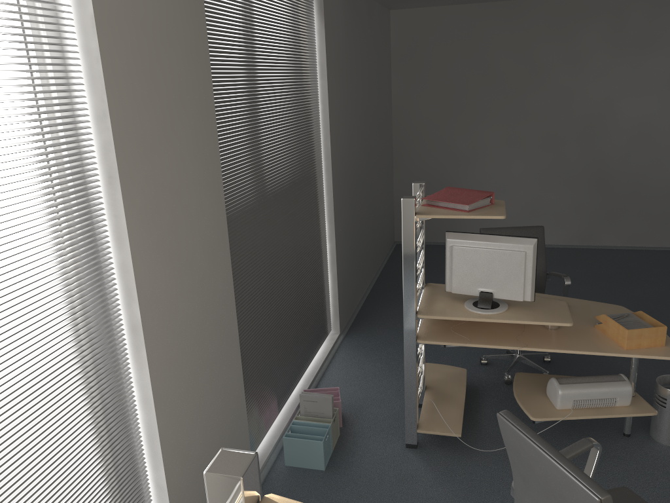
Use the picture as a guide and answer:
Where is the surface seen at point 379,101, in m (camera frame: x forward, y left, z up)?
(6.63, -0.50, 1.71)

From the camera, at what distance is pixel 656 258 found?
22.5 ft

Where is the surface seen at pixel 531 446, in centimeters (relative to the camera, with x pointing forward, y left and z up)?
(188, -64, -63)

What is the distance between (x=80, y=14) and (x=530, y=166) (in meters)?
6.32

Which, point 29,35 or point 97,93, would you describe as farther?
point 97,93

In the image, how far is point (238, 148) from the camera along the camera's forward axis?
3126 millimetres

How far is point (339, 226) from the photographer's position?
16.5ft

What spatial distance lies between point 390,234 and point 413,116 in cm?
155

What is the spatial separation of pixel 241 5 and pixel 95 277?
1.84 metres

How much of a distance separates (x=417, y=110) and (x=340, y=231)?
3.05m

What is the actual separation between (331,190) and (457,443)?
2.20m

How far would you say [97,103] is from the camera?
1956 mm

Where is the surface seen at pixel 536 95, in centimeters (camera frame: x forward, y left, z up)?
(703, -244, 189)

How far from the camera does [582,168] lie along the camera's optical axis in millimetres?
7131

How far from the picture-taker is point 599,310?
3.64m

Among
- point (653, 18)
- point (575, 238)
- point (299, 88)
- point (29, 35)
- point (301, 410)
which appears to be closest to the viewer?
point (29, 35)

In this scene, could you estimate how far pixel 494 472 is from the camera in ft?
10.9

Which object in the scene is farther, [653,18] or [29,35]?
[653,18]

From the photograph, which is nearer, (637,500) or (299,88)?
(637,500)

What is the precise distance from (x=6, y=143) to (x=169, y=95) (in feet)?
2.61

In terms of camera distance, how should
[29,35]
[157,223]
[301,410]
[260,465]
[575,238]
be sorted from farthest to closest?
[575,238] > [301,410] > [260,465] > [157,223] > [29,35]

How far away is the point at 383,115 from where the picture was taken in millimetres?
6889

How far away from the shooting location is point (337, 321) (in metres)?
5.10
